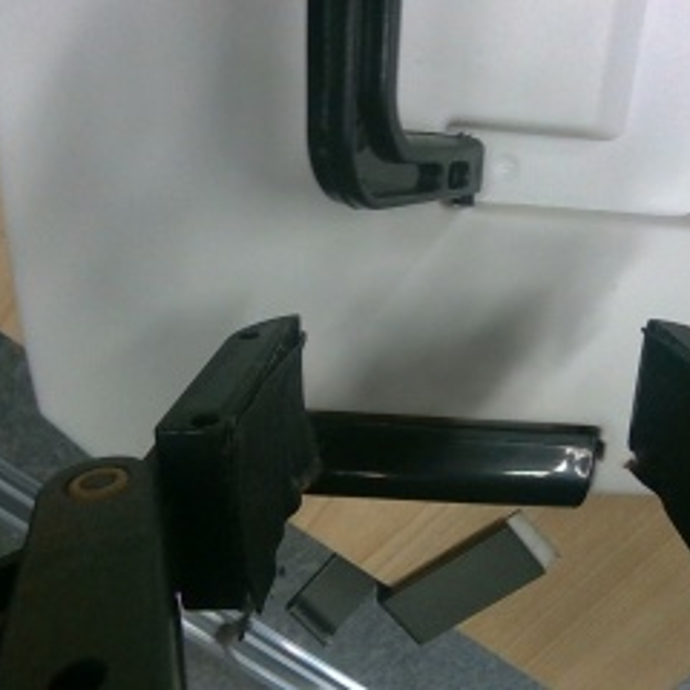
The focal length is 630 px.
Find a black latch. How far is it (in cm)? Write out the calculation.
Pixel: (452, 458)
Endpoints: (453, 503), (457, 419)
Size in the image = √((457 − 453)² + (503 − 419)²) = 84 px
Physical size ≈ 1.9 cm
Depth = focal length × physical size / size in the image = 630 × 1.9 / 84 = 14.2 cm
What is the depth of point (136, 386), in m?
0.130
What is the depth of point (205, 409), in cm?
7.4
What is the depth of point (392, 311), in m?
0.126
